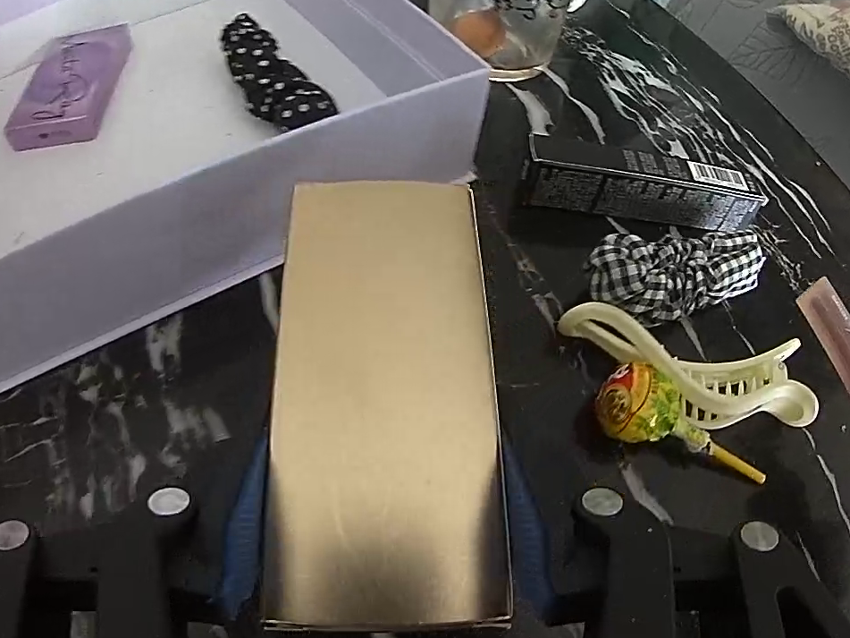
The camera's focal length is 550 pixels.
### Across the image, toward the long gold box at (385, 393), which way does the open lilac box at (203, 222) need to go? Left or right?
right

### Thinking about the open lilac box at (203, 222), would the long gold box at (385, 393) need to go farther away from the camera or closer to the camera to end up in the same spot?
farther

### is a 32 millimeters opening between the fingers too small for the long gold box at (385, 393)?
yes

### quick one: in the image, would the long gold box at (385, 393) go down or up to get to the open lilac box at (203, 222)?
up

